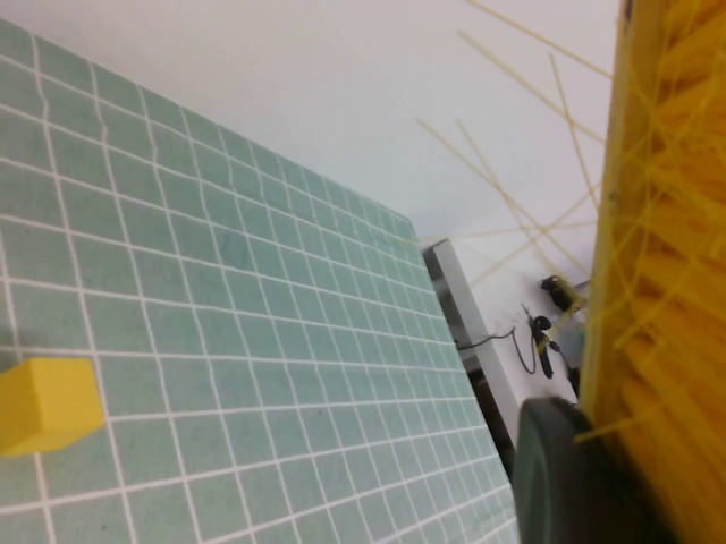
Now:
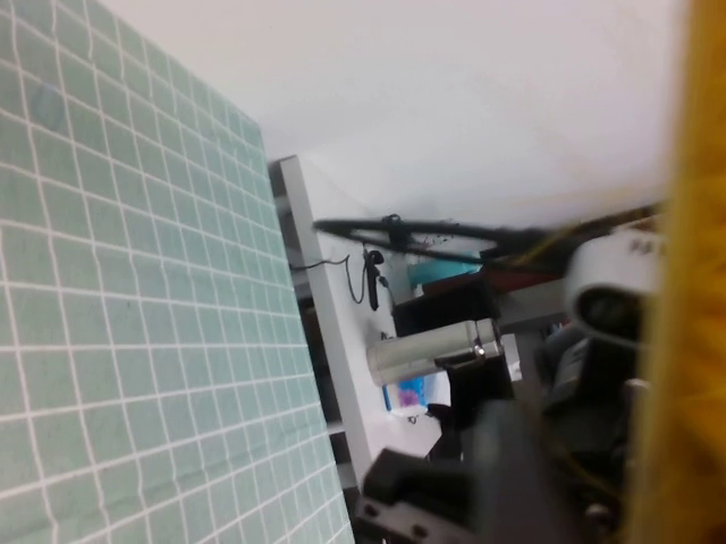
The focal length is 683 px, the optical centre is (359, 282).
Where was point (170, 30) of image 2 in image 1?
[323, 156]
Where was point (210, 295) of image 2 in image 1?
[389, 390]
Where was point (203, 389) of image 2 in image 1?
[395, 484]
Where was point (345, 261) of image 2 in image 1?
[511, 333]
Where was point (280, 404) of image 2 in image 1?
[470, 490]
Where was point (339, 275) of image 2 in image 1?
[508, 348]
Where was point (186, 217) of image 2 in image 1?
[358, 320]
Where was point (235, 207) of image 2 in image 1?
[399, 302]
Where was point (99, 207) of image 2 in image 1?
[285, 328]
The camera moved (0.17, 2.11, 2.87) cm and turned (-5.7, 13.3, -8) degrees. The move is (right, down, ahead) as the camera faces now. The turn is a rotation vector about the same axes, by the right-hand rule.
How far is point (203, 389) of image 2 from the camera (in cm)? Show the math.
In image 1: (395, 484)
Lens distortion: small
Corrected for the turn = (395, 484) rotated by (5.7, -13.3, 8) degrees = (213, 407)
Shift in y = 407 - 389 = 18 px
Pixels from centre = 407 - 282 = 125 px
Depth = (focal length · move down - pixels from centre · move ahead) / shift = (683 · 2.11 - 125 · 2.87) / 18 = (1441.13 - 358.75) / 18 = 1082.38 / 18 = 60.1 cm
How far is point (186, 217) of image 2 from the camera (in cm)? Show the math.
In image 1: (358, 320)
Lens distortion: small
Corrected for the turn = (358, 320) rotated by (5.7, -13.3, 8) degrees = (196, 240)
Shift in y = 240 - 217 = 23 px
Pixels from centre = 240 - 282 = -42 px
Depth = (focal length · move down - pixels from centre · move ahead) / shift = (683 · 2.11 - (-42) · 2.87) / 23 = (1441.13 - (-120.54)) / 23 = 1561.67 / 23 = 67.9 cm
